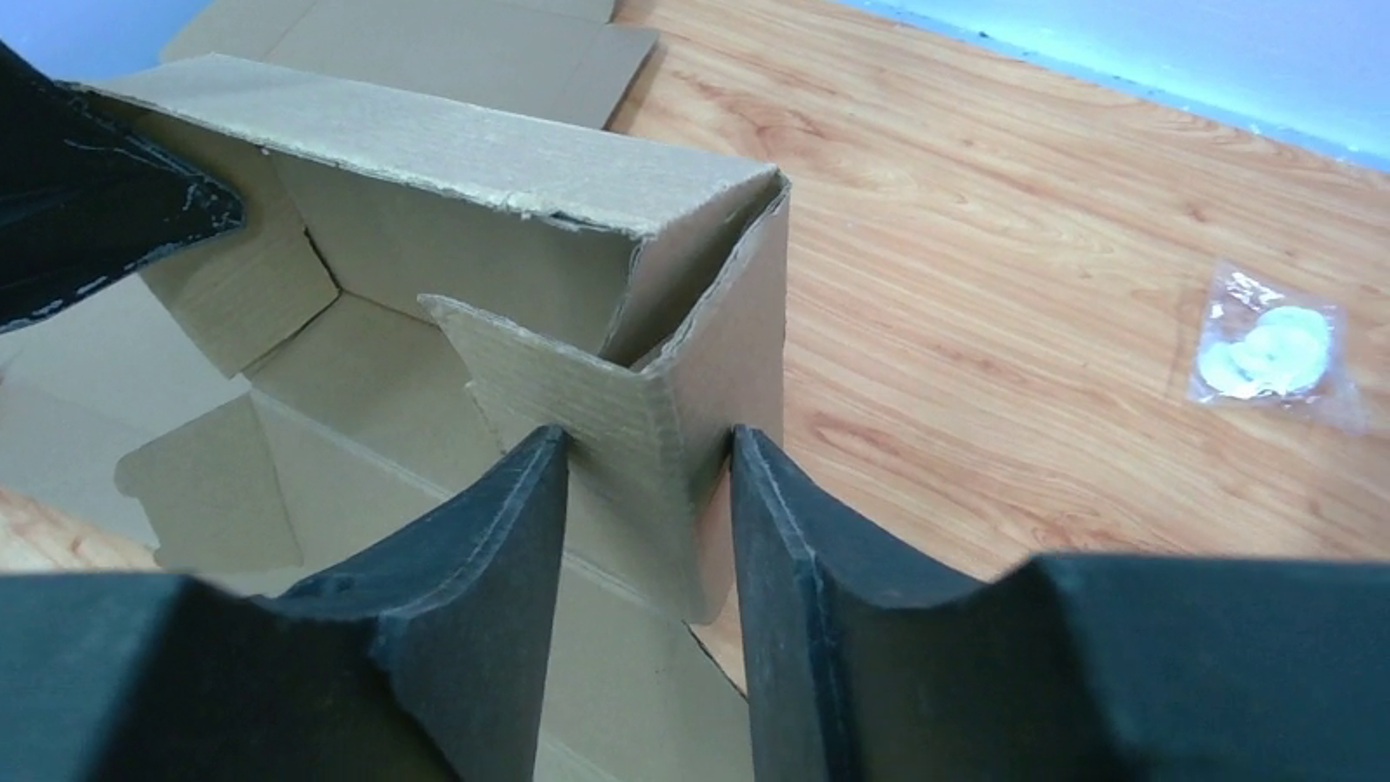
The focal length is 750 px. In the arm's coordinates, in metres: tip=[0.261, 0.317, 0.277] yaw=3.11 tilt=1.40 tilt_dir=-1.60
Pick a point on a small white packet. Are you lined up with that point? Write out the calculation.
Small white packet: pixel (1269, 351)
Going straight down, the gripper lands at: (616, 450)
Error right in the picture ≈ 0.334 m
Error up in the picture ≈ 0.148 m
Picture right, in the arm's axes = (cos(yaw), sin(yaw)) = (cos(3.11), sin(3.11)) = (-1.000, 0.032)
Picture up, in the arm's axes = (-sin(yaw), cos(yaw)) = (-0.032, -1.000)
Move = error right × picture right + error up × picture up = 0.334 × (-1.000, 0.032) + 0.148 × (-0.032, -1.000) = (-0.339, -0.137) m
Target = tip + move = (0.261, 0.317) + (-0.339, -0.137) = (-0.078, 0.180) m
Distance to move = √((-0.339)² + (-0.137)²) = 0.366 m
Lined up (within 0.02 m)? 0.366 ≥ 0.02, so no
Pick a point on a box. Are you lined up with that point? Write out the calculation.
Box: pixel (497, 273)
Going straight down, the gripper lands at: (616, 450)
Error right in the picture ≈ -0.039 m
Error up in the picture ≈ 0.070 m
Picture right, in the arm's axes = (cos(yaw), sin(yaw)) = (cos(3.11), sin(3.11)) = (-1.000, 0.032)
Picture up, in the arm's axes = (-sin(yaw), cos(yaw)) = (-0.032, -1.000)
Move = error right × picture right + error up × picture up = -0.039 × (-1.000, 0.032) + 0.070 × (-0.032, -1.000) = (0.037, -0.071) m
Target = tip + move = (0.261, 0.317) + (0.037, -0.071) = (0.298, 0.246) m
Distance to move = √(0.037² + (-0.071)²) = 0.080 m
Lined up (within 0.02 m)? 0.080 ≥ 0.02, so no
